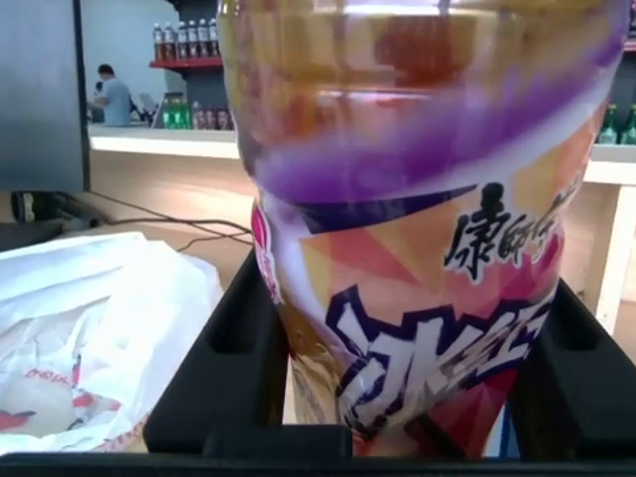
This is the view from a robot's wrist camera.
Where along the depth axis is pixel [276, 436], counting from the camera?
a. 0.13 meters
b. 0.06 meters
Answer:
b
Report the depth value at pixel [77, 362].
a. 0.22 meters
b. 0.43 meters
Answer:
b
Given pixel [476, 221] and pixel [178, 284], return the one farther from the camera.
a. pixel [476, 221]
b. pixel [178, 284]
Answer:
b
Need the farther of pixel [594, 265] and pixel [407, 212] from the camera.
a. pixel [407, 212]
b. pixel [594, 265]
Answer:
b
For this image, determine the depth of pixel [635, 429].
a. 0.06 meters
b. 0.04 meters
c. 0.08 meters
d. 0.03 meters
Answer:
a
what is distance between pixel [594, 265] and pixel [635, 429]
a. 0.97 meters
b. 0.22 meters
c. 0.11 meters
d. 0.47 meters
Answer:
d
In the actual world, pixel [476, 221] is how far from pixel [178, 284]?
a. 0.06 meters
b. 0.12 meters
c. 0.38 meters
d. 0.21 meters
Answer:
c
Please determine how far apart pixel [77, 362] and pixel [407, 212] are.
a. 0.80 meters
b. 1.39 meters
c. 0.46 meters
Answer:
c
